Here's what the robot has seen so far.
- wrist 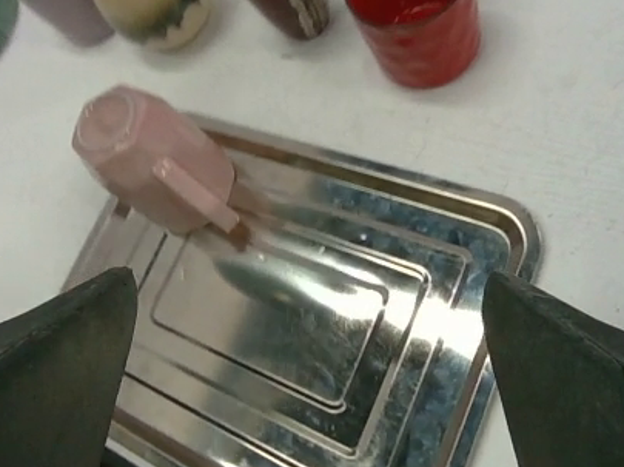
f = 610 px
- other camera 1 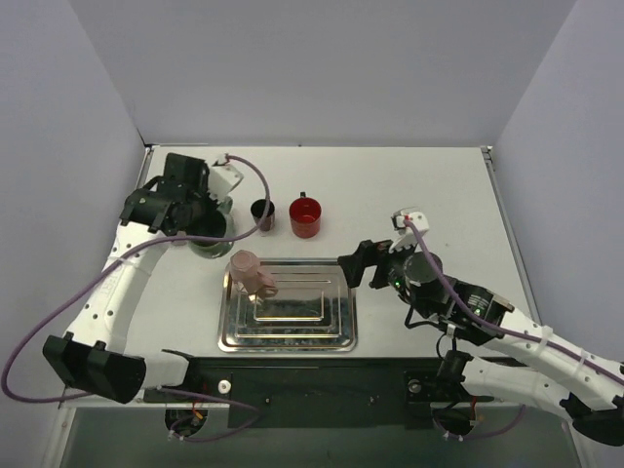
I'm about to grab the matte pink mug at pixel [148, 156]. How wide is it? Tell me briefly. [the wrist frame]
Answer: Around 0.077 m across.
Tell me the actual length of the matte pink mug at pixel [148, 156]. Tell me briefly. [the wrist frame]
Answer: 0.151 m end to end.
